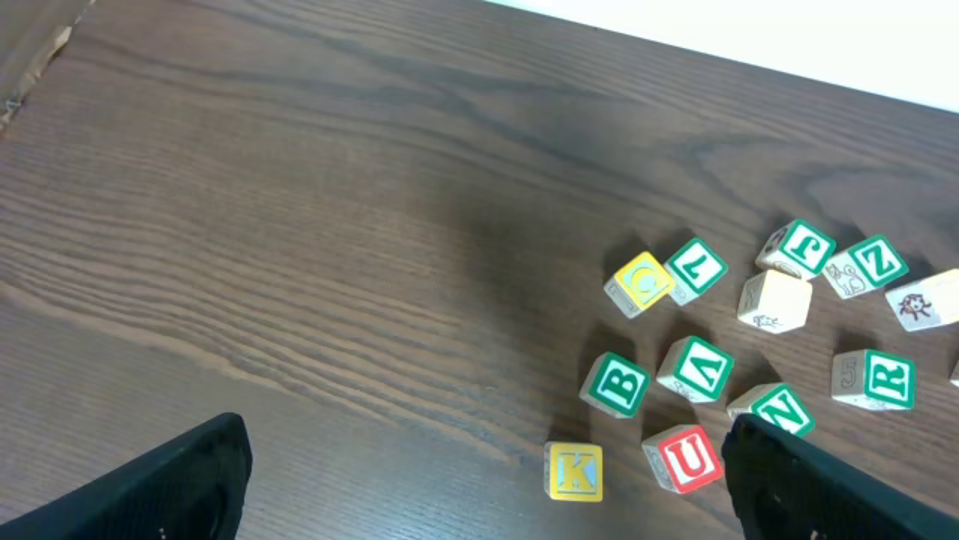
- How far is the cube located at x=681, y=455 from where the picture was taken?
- approx. 28.0 centimeters
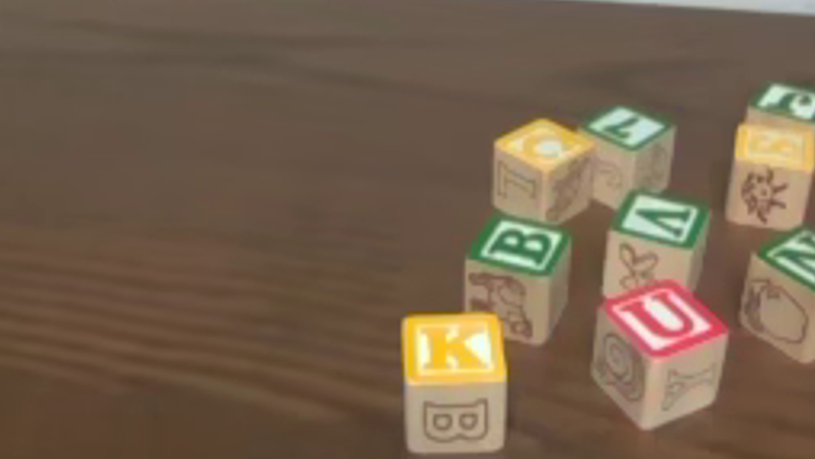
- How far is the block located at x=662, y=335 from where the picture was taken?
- approx. 31.9 centimeters
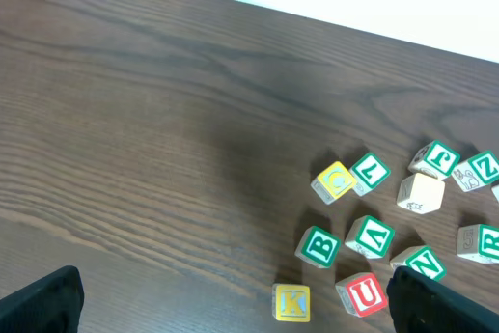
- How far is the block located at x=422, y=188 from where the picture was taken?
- approx. 30.8 centimeters
